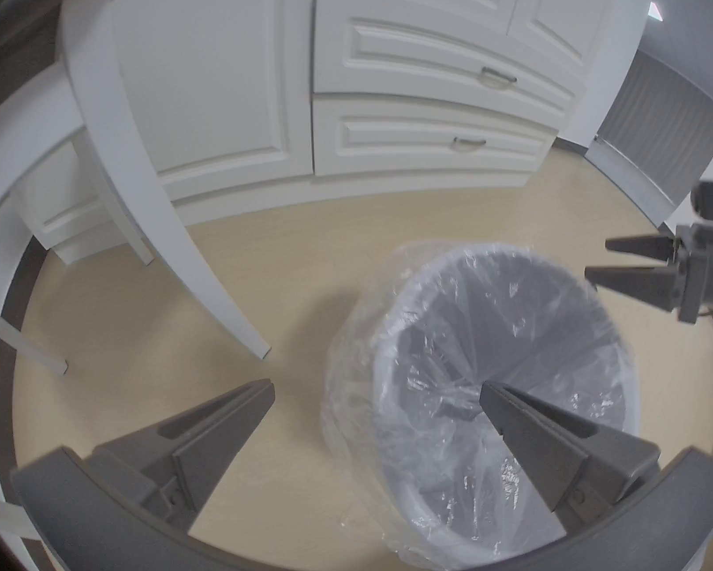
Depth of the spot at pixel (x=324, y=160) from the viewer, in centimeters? 45.2 centimeters
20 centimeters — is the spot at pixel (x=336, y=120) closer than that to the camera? no
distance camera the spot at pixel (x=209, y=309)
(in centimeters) 19.8 centimeters
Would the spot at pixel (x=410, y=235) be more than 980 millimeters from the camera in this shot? no
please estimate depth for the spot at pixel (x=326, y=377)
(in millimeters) 333 millimeters
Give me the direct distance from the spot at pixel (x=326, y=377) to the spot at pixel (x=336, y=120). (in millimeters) 459 millimeters
